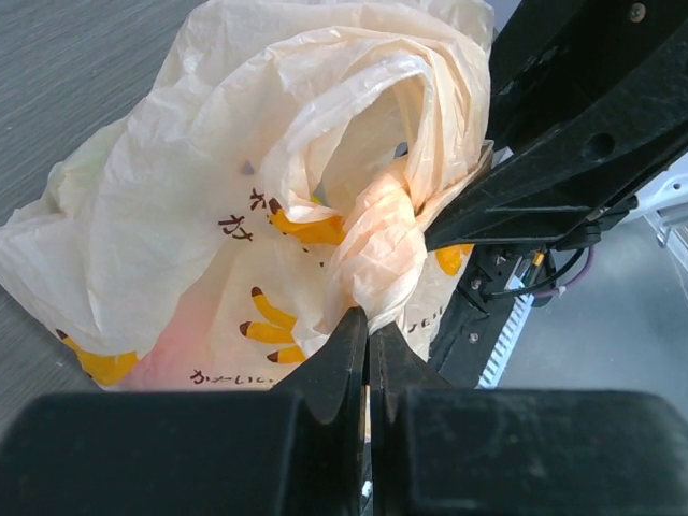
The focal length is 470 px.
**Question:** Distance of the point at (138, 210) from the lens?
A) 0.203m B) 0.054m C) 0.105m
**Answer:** A)

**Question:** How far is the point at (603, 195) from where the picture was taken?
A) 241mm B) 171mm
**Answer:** B)

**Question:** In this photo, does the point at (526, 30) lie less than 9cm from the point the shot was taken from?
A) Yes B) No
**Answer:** B)

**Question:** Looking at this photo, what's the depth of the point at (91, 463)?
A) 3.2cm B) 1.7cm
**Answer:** A)

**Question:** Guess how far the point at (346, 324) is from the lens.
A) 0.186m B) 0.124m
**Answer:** B)

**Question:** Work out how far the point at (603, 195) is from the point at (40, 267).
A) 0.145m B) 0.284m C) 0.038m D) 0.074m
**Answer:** B)

